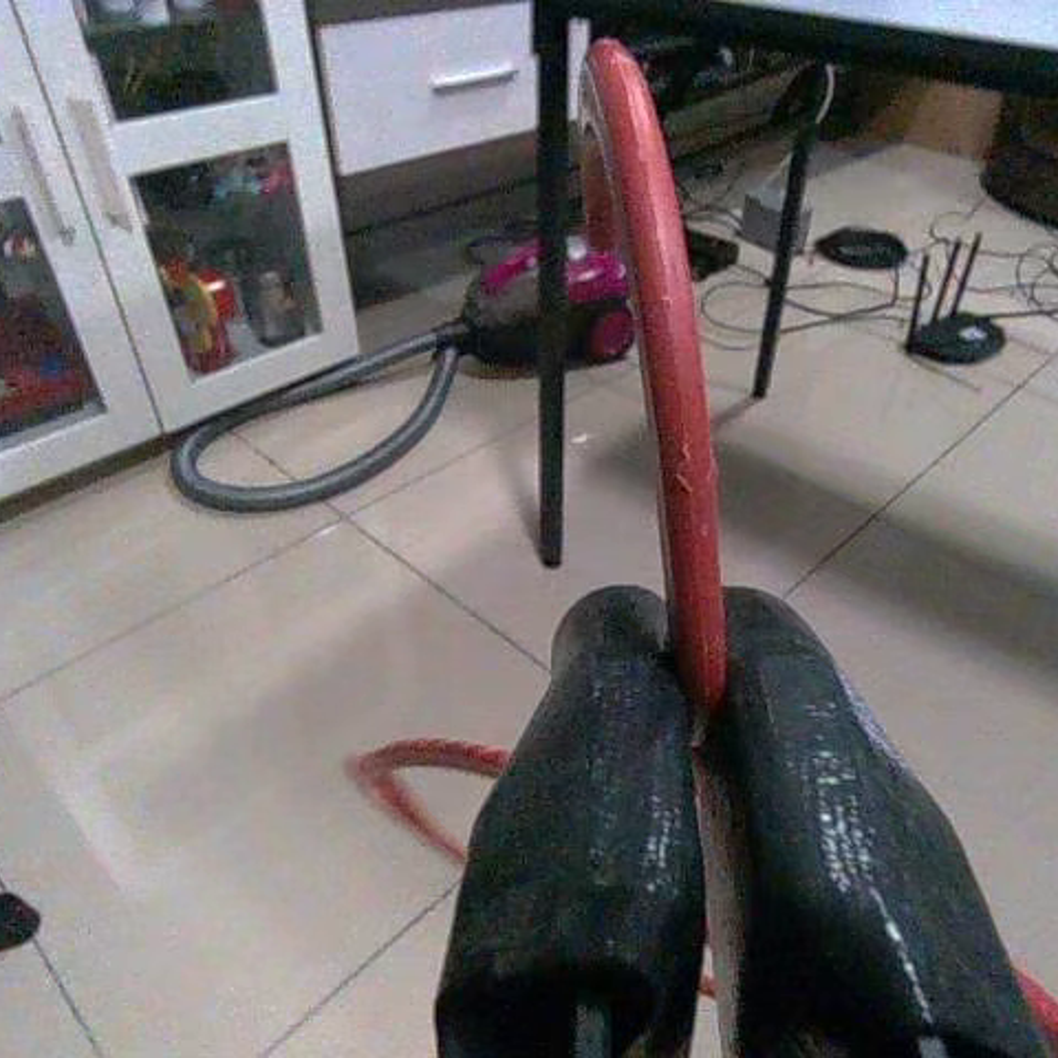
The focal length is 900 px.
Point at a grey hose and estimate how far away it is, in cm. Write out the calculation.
Pixel: (214, 494)
Edge pixels: (184, 495), (452, 380)
Size in pixels = √((452 − 184)² + (495 − 380)²) = 292 px
Physical size ≈ 41.5 cm
Distance = focal length × physical size / size in pixels = 900 × 41.5 / 292 = 127.9 cm
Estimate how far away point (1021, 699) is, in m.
1.010
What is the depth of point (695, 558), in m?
0.073
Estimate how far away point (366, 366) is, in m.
1.398
